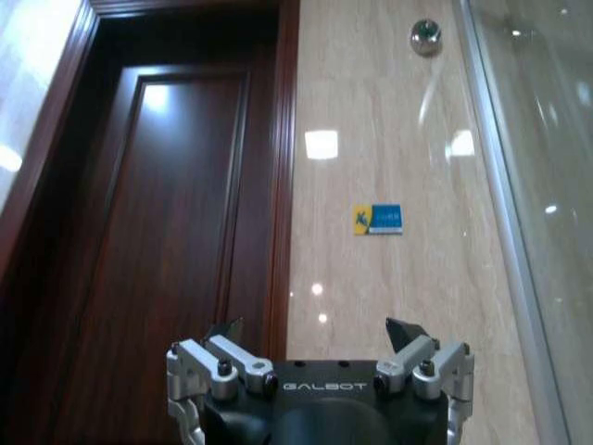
1. Which is further off, point (402, 207) or point (496, 324)?
a: point (402, 207) b: point (496, 324)
a
2. Of point (166, 191) and point (561, 247), which is a longer way from the camera?
a: point (166, 191) b: point (561, 247)
a
3. Point (370, 212) is how far from the camera?
a: 1351 millimeters b: 778 millimeters
b
4. Of the two, point (534, 207) and point (220, 99), which one is farther back?
a: point (534, 207) b: point (220, 99)
b
5. what is distance between point (402, 207) and point (166, 191)
a: 356 millimeters b: 1500 millimeters c: 731 millimeters d: 3080 millimeters
c
